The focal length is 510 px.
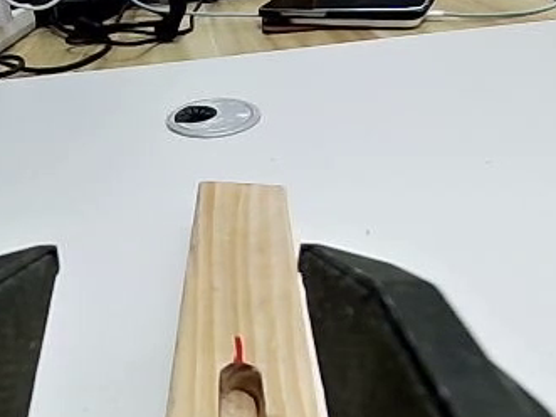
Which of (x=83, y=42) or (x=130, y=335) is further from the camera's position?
(x=83, y=42)

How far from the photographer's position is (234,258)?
0.542 ft

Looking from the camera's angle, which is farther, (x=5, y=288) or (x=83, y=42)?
(x=83, y=42)

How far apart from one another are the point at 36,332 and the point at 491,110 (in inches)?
11.54

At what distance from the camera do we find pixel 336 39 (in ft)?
1.605

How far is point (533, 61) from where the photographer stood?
38.6 centimetres

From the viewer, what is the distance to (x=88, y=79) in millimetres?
385

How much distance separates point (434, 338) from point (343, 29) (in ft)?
1.611

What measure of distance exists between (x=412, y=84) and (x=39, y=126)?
0.242m

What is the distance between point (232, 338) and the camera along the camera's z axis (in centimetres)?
13.6

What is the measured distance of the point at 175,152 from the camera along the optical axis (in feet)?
0.920

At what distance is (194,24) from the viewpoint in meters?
0.564

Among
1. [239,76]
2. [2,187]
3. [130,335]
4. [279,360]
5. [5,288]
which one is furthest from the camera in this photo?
[239,76]

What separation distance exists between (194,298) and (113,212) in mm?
97

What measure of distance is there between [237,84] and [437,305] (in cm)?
31.2

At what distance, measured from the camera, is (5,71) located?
415 millimetres

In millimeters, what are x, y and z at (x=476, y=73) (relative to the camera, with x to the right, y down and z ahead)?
(126, -88, 370)

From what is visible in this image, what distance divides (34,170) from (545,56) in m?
0.344

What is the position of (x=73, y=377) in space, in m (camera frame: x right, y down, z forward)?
(-0.063, 0.053, 0.148)

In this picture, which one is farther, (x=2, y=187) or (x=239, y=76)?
(x=239, y=76)

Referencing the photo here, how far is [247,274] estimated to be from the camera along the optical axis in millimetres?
159

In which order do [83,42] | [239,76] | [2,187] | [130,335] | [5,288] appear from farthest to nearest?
[83,42]
[239,76]
[2,187]
[130,335]
[5,288]

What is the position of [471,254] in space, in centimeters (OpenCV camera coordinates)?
(7.0, 1.7, 20.7)
